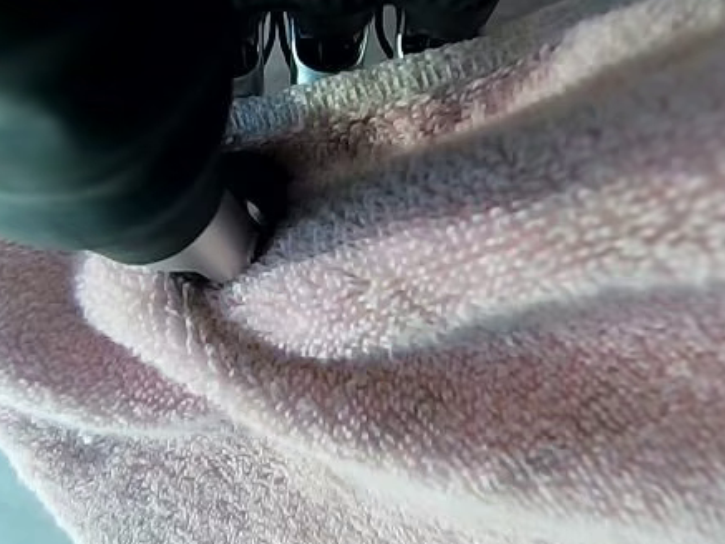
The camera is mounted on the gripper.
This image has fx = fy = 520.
<question>Please tell me the depth of the surface at (579, 170) as seen from the camera. Give it in centimeters. Format: JSON</question>
<answer>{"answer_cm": 10.7}</answer>
<question>What's the range from the camera to the surface at (674, 259)? Give it in centimeters. Format: JSON</question>
<answer>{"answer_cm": 11.3}</answer>
<question>What's the range from the camera to the surface at (690, 12)? Give it in centimeters. Format: JSON</question>
<answer>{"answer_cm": 11.1}</answer>
<question>I'd like the distance from the camera to the surface at (624, 536). Give it in centimeters. Format: JSON</question>
<answer>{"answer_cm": 11.6}</answer>
<question>The surface at (379, 526) is how far from the camera? Give it in centimeters. Format: JSON</question>
<answer>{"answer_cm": 12.0}</answer>
<question>So how far away from us is the surface at (316, 476) in this picture? Give it in centimeters. Format: JSON</question>
<answer>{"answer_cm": 11.3}</answer>
